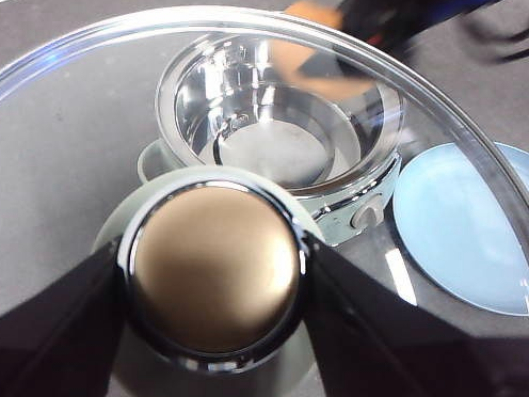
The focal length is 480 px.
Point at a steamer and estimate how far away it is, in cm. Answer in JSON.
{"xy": [281, 122], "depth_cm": 54.1}
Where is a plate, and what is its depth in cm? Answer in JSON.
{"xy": [462, 225], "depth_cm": 51.6}
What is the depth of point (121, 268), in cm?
11.2
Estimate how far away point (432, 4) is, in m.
0.32
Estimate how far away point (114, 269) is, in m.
0.11
